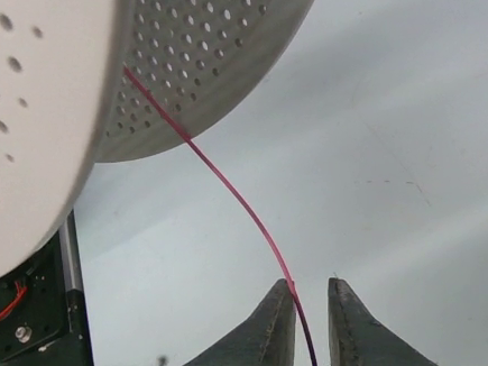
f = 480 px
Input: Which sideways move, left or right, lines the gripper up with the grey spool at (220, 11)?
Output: left
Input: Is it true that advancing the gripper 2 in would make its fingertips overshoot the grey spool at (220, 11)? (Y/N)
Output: Y.
